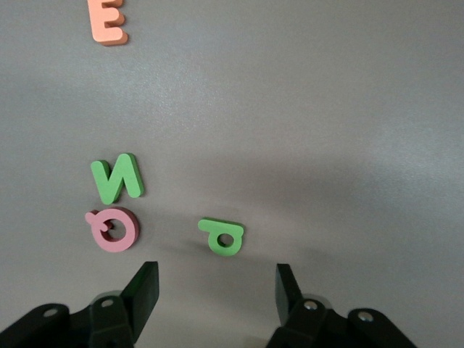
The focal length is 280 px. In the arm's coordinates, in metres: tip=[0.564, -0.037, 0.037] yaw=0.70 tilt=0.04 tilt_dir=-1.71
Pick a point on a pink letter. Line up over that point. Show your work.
Pink letter: pixel (98, 220)
Going straight down, the gripper lands at: (221, 257)
Gap right in the image ~ -0.087 m
Gap up in the image ~ 0.029 m
Image right, in the arm's axes = (cos(yaw), sin(yaw)) = (cos(0.70), sin(0.70)) = (0.765, 0.644)
Image up, in the arm's axes = (-sin(yaw), cos(yaw)) = (-0.644, 0.765)
Move = gap right * image right + gap up * image up = -0.087 * (0.765, 0.644) + 0.029 * (-0.644, 0.765) = (-0.085, -0.034) m
New position = tip + move = (0.564, -0.037) + (-0.085, -0.034) = (0.479, -0.071) m
Length of the move = sqrt((-0.085)**2 + (-0.034)**2) = 0.092 m
Lined up to begin with (within 0.02 m)? 0.092 >= 0.02, so no
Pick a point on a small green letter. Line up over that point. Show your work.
Small green letter: pixel (125, 174)
Going straight down, the gripper lands at: (221, 257)
Gap right in the image ~ -0.064 m
Gap up in the image ~ 0.062 m
Image right, in the arm's axes = (cos(yaw), sin(yaw)) = (cos(0.70), sin(0.70)) = (0.765, 0.644)
Image up, in the arm's axes = (-sin(yaw), cos(yaw)) = (-0.644, 0.765)
Move = gap right * image right + gap up * image up = -0.064 * (0.765, 0.644) + 0.062 * (-0.644, 0.765) = (-0.089, 0.006) m
New position = tip + move = (0.564, -0.037) + (-0.089, 0.006) = (0.475, -0.031) m
Length of the move = sqrt((-0.089)**2 + 0.006**2) = 0.089 m
Lined up to begin with (within 0.02 m)? 0.089 >= 0.02, so no
